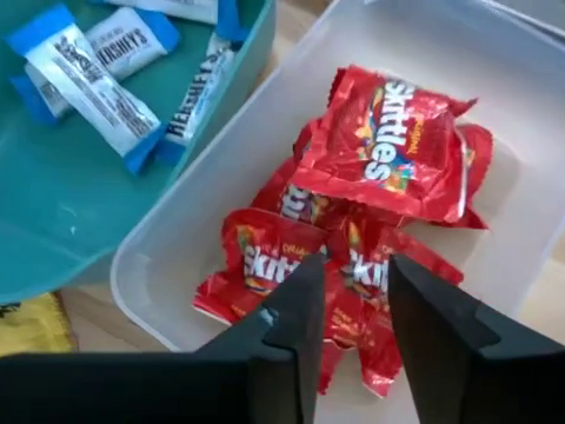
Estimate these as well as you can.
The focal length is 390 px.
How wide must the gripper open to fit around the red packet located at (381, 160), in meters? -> About 0.065 meters
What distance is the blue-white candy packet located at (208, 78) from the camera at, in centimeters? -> About 20.7 centimeters
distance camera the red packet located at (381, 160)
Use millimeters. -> About 166 millimeters
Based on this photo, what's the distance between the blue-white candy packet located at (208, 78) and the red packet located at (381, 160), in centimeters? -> About 10.9 centimeters
